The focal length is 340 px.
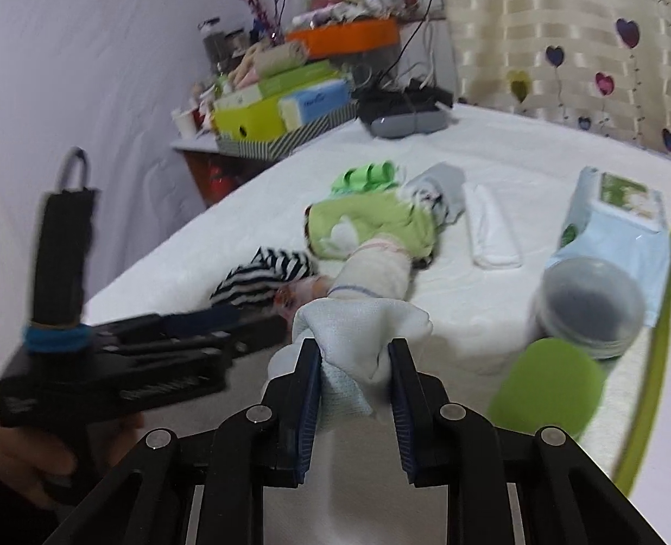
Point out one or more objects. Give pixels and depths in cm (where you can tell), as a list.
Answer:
- green lid (549, 385): 11.9 cm
- bed (532, 157): 37.5 cm
- pale cloth (360, 336): 11.7 cm
- tray (663, 363)

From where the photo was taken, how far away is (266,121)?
1.982ft

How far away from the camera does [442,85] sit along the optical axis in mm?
740

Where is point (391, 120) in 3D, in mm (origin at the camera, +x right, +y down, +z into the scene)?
(85, -236, 475)

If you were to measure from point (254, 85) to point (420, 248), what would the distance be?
51.5cm

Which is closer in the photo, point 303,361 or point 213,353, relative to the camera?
point 303,361

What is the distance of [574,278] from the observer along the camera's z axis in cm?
15.8

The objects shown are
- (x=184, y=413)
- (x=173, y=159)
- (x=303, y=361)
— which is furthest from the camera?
(x=173, y=159)

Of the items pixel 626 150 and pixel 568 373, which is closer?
pixel 568 373

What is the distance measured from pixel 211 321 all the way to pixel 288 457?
18.1 cm

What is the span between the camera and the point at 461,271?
0.860 ft

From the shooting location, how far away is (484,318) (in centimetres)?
22.3

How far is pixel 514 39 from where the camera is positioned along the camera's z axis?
486 millimetres

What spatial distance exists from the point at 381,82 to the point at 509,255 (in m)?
0.383

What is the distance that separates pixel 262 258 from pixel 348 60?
0.712 metres

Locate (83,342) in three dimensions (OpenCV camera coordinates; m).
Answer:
(-0.116, 0.032, 0.119)

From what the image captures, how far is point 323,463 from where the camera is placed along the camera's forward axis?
0.174 m

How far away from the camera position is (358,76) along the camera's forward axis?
30.31 inches
